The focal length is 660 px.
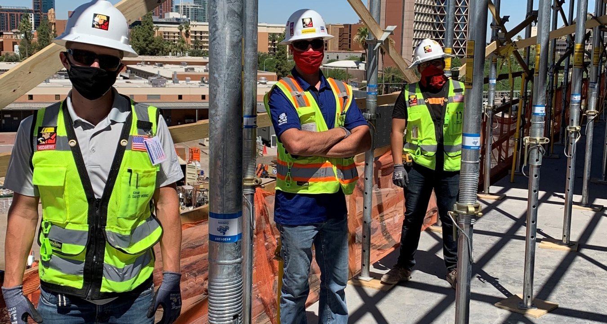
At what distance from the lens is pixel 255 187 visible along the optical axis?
4.57 metres

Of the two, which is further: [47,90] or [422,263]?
[47,90]

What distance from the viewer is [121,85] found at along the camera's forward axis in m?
74.7

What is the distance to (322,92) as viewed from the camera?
4.04 meters

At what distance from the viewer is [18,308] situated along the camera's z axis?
263 cm

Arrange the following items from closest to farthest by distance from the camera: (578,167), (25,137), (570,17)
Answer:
(25,137) → (578,167) → (570,17)

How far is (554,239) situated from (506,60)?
15.9 feet

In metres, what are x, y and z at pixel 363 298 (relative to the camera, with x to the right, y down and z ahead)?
(0.51, 1.14, 5.54)

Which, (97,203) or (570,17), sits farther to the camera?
(570,17)

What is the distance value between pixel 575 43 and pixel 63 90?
71.1m

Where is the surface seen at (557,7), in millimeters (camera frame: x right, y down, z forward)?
(5493, -3343, 14289)

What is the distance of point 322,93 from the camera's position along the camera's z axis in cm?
404

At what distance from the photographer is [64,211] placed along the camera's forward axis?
267 centimetres

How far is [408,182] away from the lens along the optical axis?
562 centimetres

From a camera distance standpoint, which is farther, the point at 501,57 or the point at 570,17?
the point at 570,17

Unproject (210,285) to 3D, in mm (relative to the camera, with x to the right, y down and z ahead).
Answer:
(-330, 435, 2336)

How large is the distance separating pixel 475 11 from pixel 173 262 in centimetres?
218

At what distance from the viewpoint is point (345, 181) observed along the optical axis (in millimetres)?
4027

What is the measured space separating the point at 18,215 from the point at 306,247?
1.76 meters

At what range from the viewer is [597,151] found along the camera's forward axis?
561 inches

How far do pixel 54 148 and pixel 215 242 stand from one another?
2.81ft

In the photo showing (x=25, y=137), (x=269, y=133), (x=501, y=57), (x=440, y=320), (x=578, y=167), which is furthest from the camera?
(x=269, y=133)

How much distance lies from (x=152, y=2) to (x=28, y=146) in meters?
1.19
